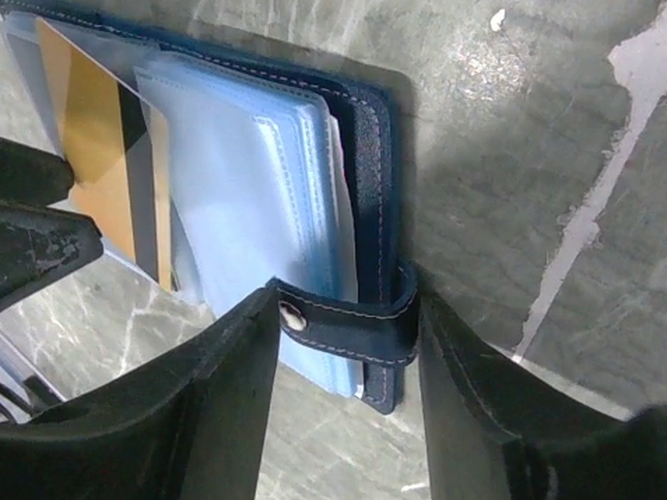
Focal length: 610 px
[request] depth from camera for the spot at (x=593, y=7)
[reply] 9cm
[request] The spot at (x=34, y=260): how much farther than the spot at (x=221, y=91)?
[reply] 3cm
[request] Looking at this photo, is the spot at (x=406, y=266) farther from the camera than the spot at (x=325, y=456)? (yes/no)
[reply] no
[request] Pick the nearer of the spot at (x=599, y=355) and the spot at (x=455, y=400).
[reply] the spot at (x=455, y=400)
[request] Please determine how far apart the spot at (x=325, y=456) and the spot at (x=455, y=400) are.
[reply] 17cm
